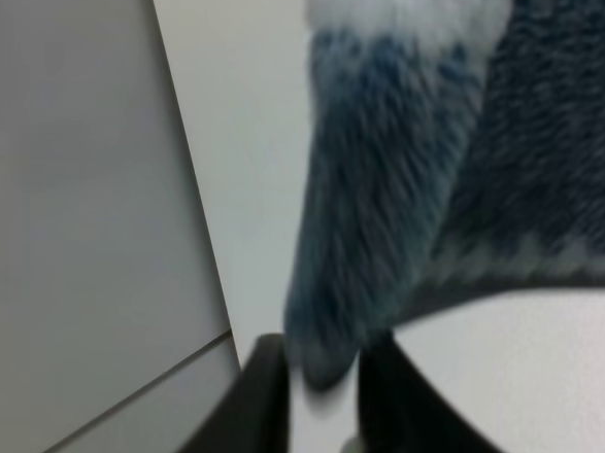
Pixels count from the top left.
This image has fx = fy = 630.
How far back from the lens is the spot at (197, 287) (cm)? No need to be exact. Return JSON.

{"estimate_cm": 32}

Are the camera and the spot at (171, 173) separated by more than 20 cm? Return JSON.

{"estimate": true}

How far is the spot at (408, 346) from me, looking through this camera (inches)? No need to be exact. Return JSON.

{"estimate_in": 10}

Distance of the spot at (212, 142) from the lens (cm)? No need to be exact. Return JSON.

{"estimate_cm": 28}

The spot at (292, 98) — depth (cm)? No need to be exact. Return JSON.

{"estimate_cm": 25}

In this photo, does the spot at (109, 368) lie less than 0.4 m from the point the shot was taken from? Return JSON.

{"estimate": true}

